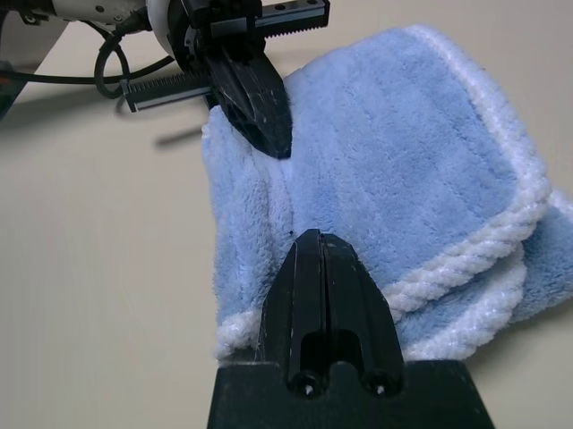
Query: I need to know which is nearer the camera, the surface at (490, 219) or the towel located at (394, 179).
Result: Pretty sure it's the surface at (490, 219).
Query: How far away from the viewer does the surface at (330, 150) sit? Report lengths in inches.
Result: I'd estimate 5.8 inches.
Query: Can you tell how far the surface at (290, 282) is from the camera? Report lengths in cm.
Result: Approximately 9.3 centimetres.
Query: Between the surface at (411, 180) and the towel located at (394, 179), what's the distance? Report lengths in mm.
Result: It comes to 6 millimetres.
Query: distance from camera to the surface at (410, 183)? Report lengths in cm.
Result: Looks like 12.2 centimetres.
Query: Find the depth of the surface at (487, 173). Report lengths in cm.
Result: 10.9 centimetres or so.
